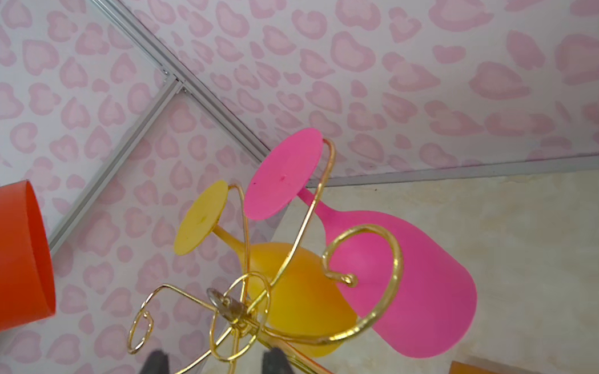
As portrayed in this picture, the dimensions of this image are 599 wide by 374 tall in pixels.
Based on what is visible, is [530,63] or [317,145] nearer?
[317,145]

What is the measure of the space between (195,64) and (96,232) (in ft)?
1.341

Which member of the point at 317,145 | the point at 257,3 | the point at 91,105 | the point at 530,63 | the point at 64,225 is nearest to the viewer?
the point at 317,145

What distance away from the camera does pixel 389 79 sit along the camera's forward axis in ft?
2.039

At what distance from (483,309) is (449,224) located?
133 millimetres

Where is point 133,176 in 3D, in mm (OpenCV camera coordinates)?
(-371, -20, 799)

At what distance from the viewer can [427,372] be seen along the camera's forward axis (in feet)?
1.709

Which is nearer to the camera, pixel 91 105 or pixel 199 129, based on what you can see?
pixel 91 105

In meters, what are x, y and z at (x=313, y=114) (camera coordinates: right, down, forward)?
(0.021, -0.136, 0.780)

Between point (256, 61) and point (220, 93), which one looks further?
point (220, 93)

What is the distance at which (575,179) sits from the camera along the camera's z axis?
554 millimetres

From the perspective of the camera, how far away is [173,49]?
0.813 meters

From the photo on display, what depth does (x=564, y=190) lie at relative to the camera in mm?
553

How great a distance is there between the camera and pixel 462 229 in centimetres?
60.9

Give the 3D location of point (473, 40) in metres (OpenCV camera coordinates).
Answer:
(0.203, -0.169, 0.516)

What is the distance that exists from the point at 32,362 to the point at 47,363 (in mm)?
26

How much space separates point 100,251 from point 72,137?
23.5cm

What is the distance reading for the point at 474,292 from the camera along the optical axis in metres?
0.313

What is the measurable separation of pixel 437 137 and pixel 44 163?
2.391 feet

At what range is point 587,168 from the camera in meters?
0.555

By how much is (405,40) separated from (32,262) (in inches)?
20.37

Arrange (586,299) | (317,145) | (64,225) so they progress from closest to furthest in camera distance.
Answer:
(317,145), (586,299), (64,225)

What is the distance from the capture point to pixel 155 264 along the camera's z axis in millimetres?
828
